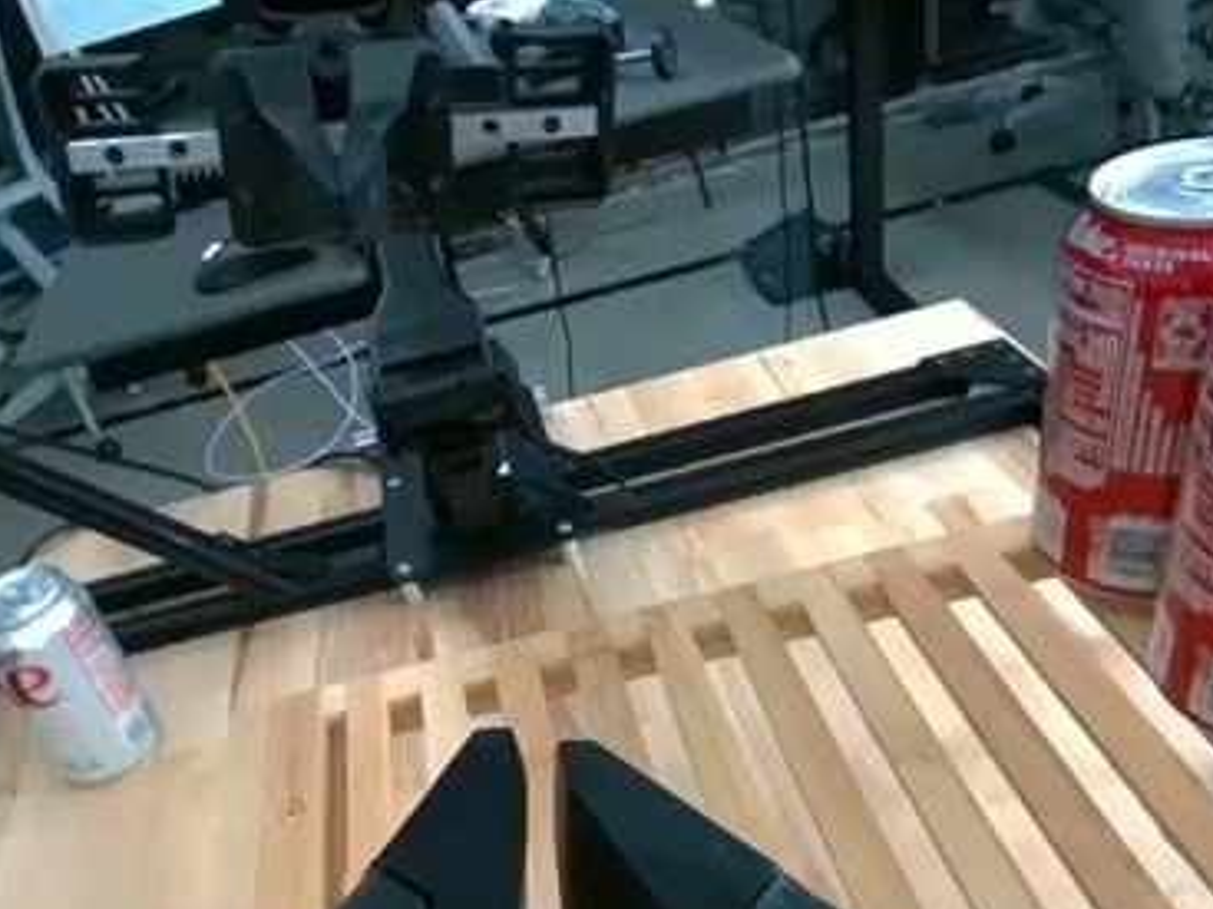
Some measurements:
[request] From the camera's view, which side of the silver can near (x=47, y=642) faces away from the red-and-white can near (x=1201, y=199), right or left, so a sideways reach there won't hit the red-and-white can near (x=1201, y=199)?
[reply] left
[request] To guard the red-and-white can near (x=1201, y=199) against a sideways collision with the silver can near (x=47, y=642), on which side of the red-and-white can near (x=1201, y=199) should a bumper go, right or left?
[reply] left
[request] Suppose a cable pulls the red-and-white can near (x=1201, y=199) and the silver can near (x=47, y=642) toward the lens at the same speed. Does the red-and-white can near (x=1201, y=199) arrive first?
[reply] yes
